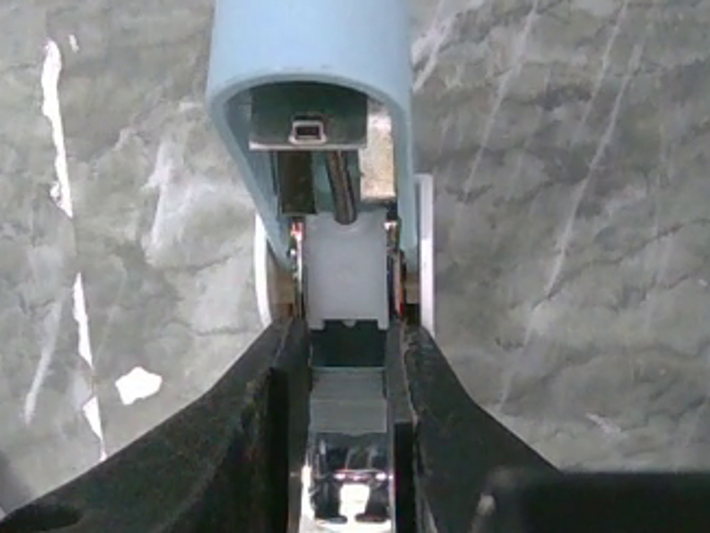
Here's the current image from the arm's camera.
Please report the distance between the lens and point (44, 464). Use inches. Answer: Approx. 7.3 inches.
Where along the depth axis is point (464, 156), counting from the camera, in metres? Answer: Approx. 0.164 metres.
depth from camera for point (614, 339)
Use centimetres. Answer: Approx. 16.9 centimetres.
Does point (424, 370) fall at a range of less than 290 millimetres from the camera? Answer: Yes.
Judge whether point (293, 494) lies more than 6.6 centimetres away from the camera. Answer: Yes.
